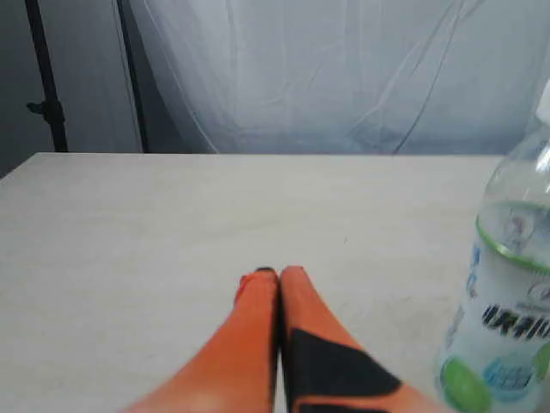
Operator: the depth at the point at (x=367, y=78), in cm? Reply in plain English.
Robot: Estimated at 71.1 cm.
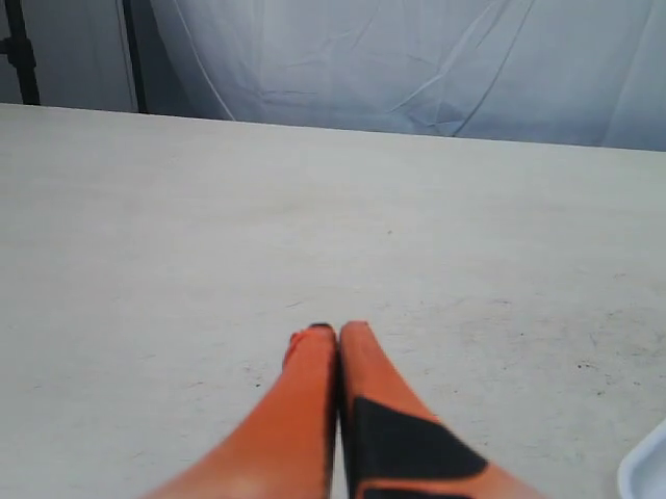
Operator: the depth at the point at (x=255, y=157), in cm? Reply in plain English.
Robot: Estimated at 61.7 cm.
